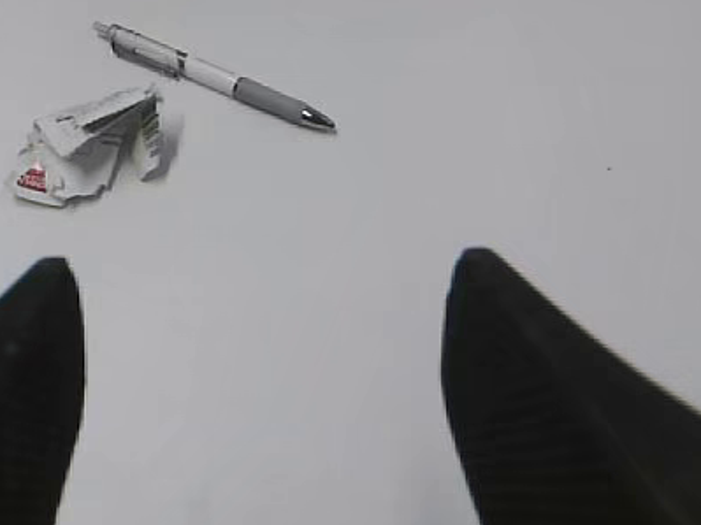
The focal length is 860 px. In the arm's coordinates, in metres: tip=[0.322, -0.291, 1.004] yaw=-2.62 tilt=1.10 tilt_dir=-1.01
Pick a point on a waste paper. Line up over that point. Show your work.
Waste paper: at (88, 143)
Where the gripper would land: below the picture
Error right in the picture ~ -0.092 m
Error up in the picture ~ 0.190 m
Picture right, in the arm's axes = (cos(yaw), sin(yaw)) = (cos(-2.62), sin(-2.62)) = (-0.867, -0.498)
Picture up, in the arm's axes = (-sin(yaw), cos(yaw)) = (0.498, -0.867)
Move = error right * picture right + error up * picture up = -0.092 * (-0.867, -0.498) + 0.190 * (0.498, -0.867) = (0.174, -0.119) m
Target = tip + move = (0.322, -0.291) + (0.174, -0.119) = (0.496, -0.410) m
Length of the move = sqrt(0.174**2 + (-0.119)**2) = 0.211 m
Lined up to begin with (within 0.02 m)? 0.211 >= 0.02, so no
